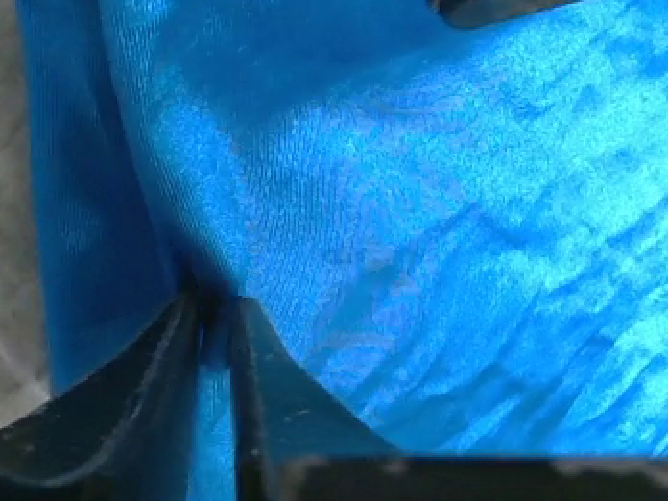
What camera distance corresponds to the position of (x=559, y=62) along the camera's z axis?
0.19 meters

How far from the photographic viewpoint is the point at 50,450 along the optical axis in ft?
0.23

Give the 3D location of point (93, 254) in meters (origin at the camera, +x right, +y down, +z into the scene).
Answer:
(-0.043, 0.001, 0.131)

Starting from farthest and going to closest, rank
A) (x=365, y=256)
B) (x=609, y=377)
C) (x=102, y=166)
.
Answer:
1. (x=609, y=377)
2. (x=365, y=256)
3. (x=102, y=166)

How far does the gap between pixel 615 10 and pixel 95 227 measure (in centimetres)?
13.9

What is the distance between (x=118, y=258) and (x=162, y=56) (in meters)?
0.04

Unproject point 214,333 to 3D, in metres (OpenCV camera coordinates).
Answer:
(-0.024, 0.016, 0.148)

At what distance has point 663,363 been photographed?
0.972ft

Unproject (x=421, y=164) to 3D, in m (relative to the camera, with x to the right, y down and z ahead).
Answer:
(0.020, -0.020, 0.176)

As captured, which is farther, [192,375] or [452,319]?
[452,319]

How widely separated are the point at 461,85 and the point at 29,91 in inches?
3.81

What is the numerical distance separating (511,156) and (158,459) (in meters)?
0.14

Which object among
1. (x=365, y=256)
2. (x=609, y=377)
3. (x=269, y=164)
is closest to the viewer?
(x=269, y=164)

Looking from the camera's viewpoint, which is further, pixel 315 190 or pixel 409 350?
pixel 409 350

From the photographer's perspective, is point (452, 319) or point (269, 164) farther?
point (452, 319)

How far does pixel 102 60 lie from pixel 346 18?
4.8cm

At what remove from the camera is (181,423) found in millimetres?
111

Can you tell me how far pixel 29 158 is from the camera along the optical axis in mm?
118

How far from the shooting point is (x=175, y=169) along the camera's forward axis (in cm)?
12.7

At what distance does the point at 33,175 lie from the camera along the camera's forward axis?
119 millimetres

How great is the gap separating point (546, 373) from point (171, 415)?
6.91 inches

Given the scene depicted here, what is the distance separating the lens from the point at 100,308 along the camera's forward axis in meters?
0.14

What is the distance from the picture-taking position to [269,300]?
162 mm
